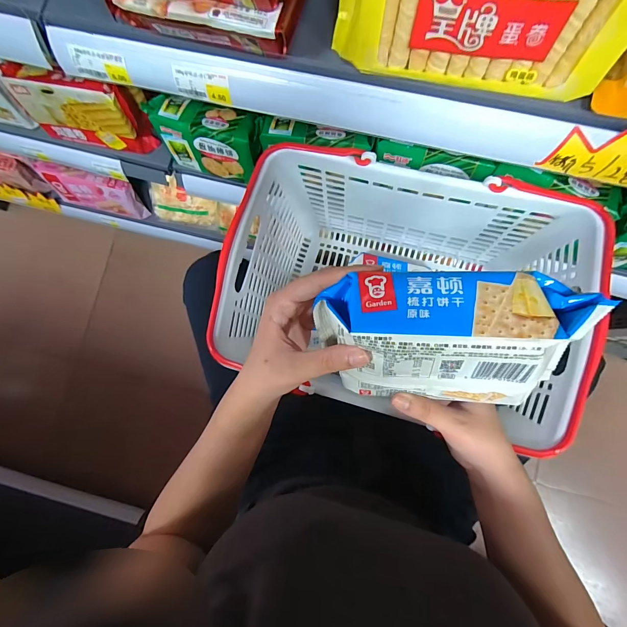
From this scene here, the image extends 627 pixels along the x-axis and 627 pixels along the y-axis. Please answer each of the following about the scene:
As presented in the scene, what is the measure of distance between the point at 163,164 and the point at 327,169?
0.348 metres

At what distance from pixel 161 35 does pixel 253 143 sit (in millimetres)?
197

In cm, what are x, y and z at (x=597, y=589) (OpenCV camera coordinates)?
(83.3, 81.0, 98.1)

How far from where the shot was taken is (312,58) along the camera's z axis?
317mm

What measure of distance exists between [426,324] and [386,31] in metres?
0.249

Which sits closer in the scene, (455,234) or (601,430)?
(455,234)

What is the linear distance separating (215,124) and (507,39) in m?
0.395

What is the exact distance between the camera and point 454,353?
7.48 inches

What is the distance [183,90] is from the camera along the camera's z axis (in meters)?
0.353

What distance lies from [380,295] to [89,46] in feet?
1.318

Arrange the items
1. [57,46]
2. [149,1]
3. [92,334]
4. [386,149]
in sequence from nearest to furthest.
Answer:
[149,1] < [57,46] < [386,149] < [92,334]

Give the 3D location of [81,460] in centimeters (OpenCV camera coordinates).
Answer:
(-102.2, 64.6, 147.4)

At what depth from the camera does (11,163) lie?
0.928 m

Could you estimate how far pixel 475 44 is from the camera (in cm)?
26.3

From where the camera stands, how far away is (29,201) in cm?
105.9

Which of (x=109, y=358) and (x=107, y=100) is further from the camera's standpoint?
(x=109, y=358)

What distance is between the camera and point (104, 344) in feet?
4.366

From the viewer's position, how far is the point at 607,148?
0.978 feet

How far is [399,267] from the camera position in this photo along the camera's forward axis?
0.593 m

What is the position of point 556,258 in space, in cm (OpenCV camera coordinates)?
(33.0, -7.5, 45.4)

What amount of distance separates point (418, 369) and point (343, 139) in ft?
1.300

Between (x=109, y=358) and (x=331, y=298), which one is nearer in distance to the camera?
(x=331, y=298)

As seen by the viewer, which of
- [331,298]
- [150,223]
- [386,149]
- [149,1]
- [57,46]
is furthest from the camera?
[150,223]
